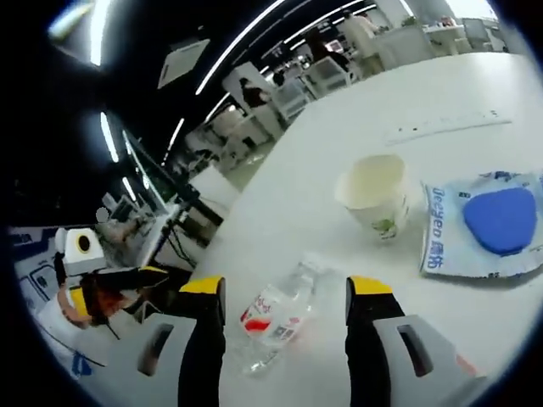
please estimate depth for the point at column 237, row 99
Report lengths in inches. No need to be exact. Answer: 181 inches.
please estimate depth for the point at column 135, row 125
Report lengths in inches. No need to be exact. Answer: 111 inches.
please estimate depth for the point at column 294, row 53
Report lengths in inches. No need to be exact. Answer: 97 inches.
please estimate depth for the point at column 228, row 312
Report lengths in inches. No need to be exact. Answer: 10 inches.
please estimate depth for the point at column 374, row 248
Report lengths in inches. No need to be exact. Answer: 7 inches.
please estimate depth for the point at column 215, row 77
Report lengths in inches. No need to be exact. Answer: 164 inches.
